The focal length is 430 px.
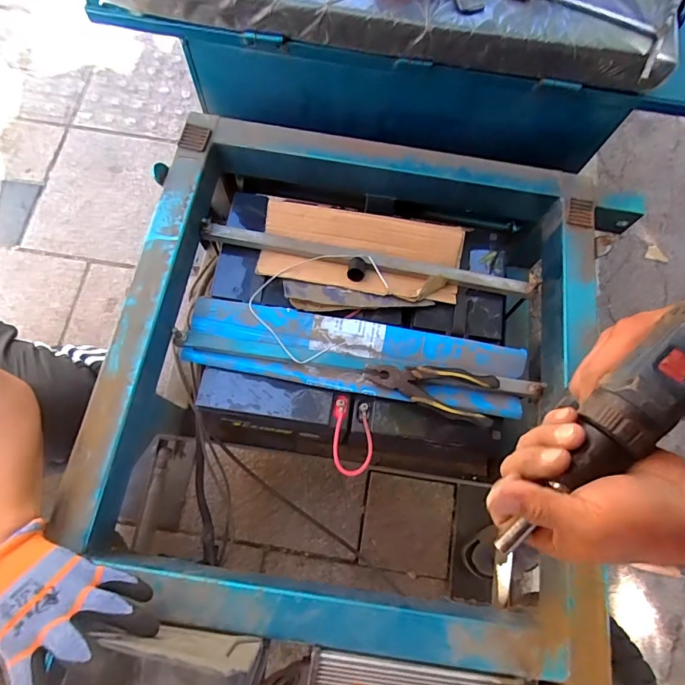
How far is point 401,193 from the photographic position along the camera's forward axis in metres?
0.715

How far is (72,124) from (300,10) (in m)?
1.094

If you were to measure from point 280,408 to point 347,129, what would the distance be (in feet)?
1.481

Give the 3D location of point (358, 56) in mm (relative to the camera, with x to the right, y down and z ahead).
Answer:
(22, -391, 592)

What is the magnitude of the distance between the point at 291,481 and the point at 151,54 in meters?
1.350

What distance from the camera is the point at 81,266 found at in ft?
3.861

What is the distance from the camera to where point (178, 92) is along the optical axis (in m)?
1.334

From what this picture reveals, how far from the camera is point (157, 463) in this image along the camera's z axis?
749mm

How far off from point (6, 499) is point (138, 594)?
169mm

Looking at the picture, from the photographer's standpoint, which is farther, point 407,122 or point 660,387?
point 407,122

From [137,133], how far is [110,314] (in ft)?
1.883

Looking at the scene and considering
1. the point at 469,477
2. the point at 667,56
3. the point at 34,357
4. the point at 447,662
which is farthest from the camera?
the point at 469,477

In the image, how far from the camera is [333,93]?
2.149 ft

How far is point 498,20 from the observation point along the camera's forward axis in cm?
54.2

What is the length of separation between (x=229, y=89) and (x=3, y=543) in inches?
25.99

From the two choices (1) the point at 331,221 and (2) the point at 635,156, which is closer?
(1) the point at 331,221

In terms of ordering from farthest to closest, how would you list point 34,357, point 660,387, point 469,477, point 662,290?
point 662,290 > point 469,477 > point 34,357 > point 660,387

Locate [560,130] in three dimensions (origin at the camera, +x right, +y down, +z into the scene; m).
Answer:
(0.326, -0.317, 0.645)

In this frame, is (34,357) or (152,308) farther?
(34,357)

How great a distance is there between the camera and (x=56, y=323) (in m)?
1.119

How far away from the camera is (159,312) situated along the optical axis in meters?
0.584

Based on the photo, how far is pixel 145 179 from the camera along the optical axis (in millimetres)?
1232

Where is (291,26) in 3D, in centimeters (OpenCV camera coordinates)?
(-6.5, -40.8, 56.1)
